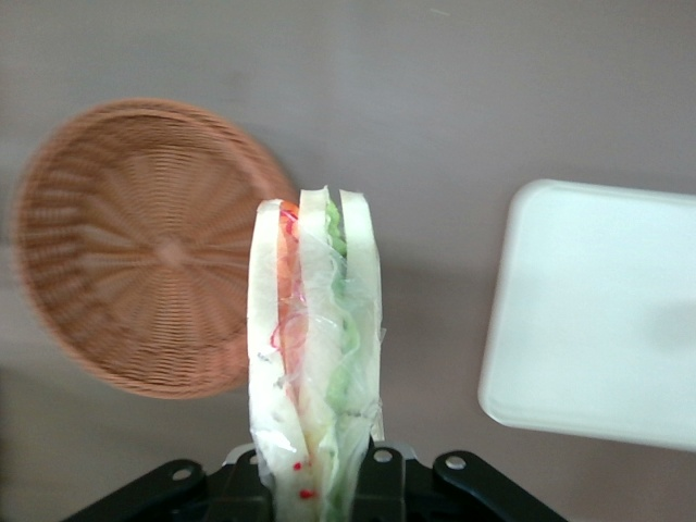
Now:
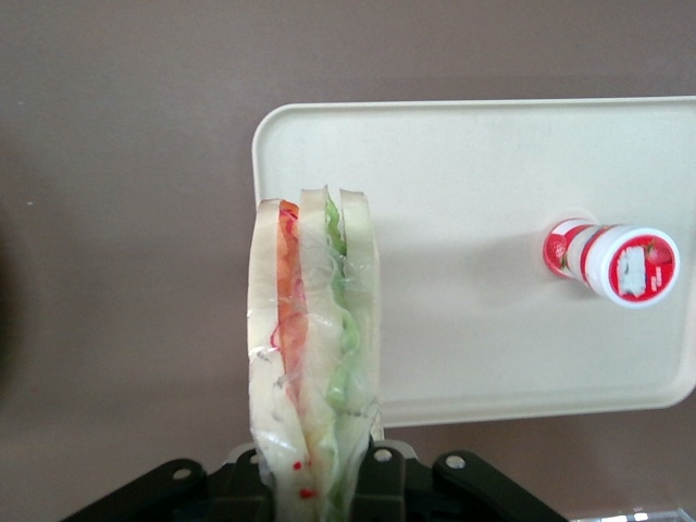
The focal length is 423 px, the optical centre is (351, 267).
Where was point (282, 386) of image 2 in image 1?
moved
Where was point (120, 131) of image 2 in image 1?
[421, 179]
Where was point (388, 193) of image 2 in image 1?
[606, 254]
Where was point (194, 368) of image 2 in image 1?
[427, 357]
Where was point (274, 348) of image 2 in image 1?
moved
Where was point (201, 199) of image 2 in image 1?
[466, 236]
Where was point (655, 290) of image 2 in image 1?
out of view
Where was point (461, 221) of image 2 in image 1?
[658, 284]
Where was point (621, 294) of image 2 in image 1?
out of view
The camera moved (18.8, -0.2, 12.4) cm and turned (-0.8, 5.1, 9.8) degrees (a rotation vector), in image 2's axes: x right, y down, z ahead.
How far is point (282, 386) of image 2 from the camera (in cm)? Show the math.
Match in image 1: it moved, so can't triangulate
Depth: about 10.7 cm
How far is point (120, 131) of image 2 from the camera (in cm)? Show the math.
Match in image 1: (421, 179)
Lens distortion: small
Corrected for the turn = (421, 179) rotated by (0.8, -5.1, -9.8) degrees = (367, 166)
Parallax in x = 367 - 120 = 247 px
Pixels from centre = 367 - 351 = 16 px
Depth = (focal length * move right - pixels from centre * move ahead) / parallax = (423 * 18.8 - 16 * 12.4) / 247 = (7952.4 - 198.4) / 247 = 7754 / 247 = 31.4 cm
